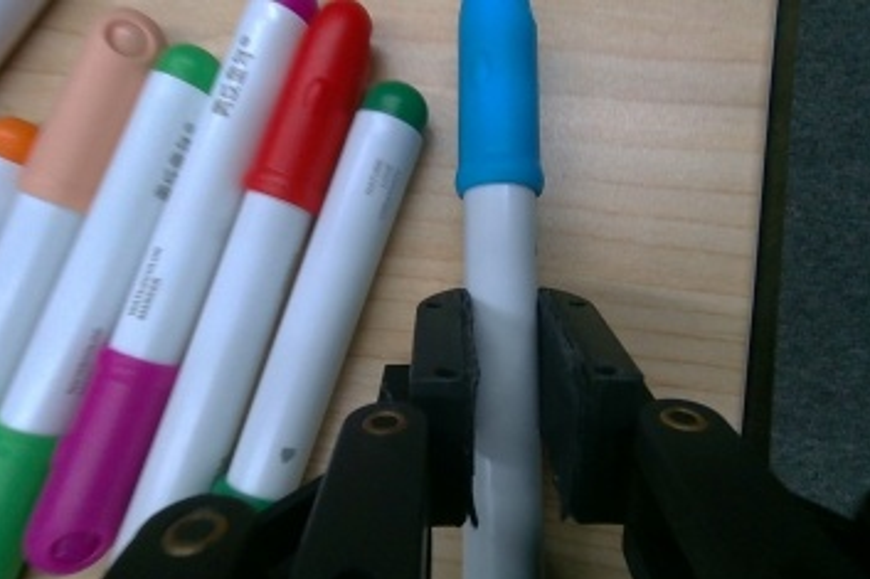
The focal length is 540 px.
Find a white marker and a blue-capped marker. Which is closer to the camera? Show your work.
White marker: at (380, 149), depth ≈ 11.0 cm
Blue-capped marker: at (496, 171), depth ≈ 8.6 cm
Comparison: 8.6 < 11.0
Closer: blue-capped marker
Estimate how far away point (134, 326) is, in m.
0.110
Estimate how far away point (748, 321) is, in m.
0.115
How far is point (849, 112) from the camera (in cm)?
77.8
